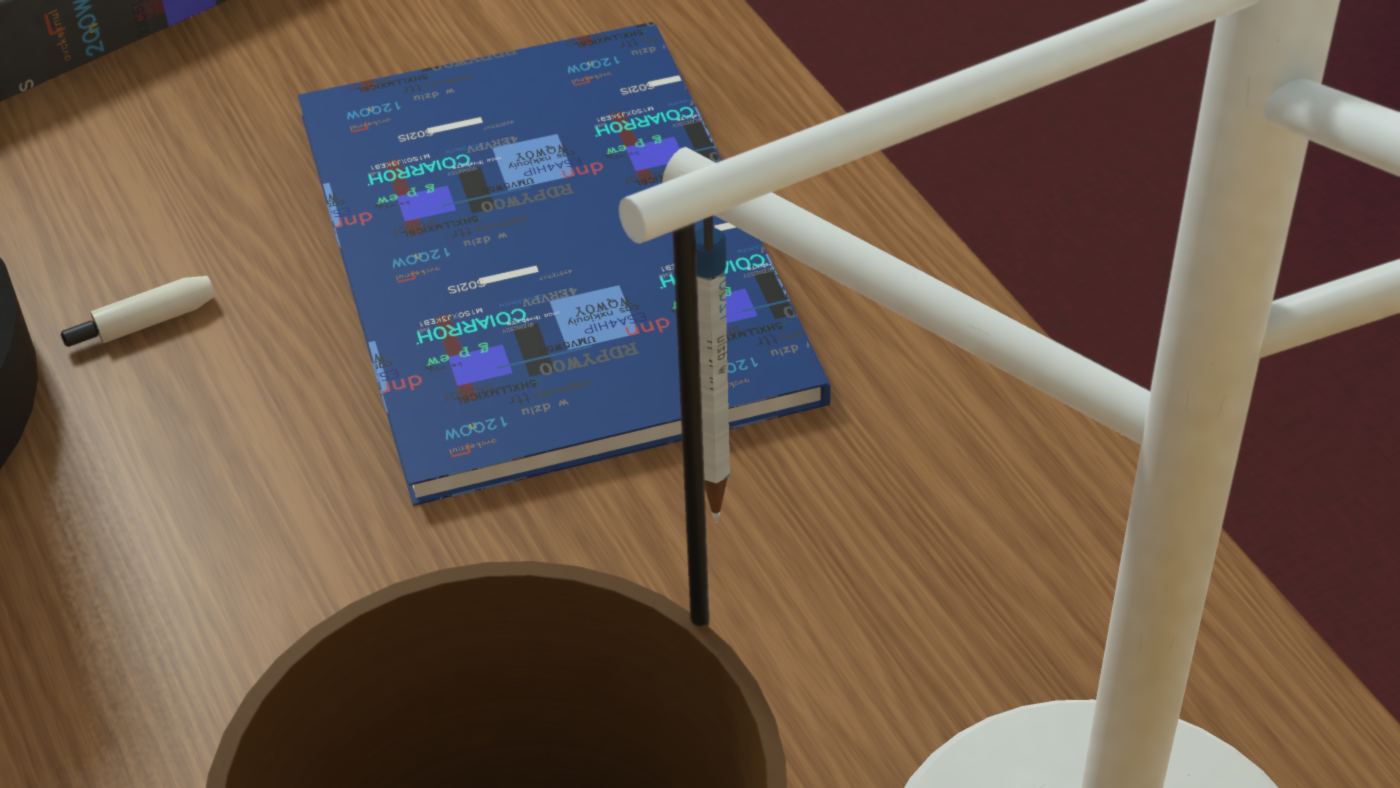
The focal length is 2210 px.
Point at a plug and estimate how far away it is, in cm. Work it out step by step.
Location: (142, 311)
Edge pixels: (62, 340), (211, 285)
Size in pixels = √((211 - 62)² + (340 - 285)²) = 159 px
True size ≈ 4.9 cm
Depth = focal length × true size / size in pixels = 2210 × 4.9 / 159 = 68.1 cm
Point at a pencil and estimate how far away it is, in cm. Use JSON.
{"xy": [713, 366], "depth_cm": 50.8}
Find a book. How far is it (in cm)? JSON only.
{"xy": [535, 261], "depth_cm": 70.2}
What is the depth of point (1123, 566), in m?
0.451
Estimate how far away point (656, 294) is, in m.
0.690
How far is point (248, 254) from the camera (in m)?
0.722
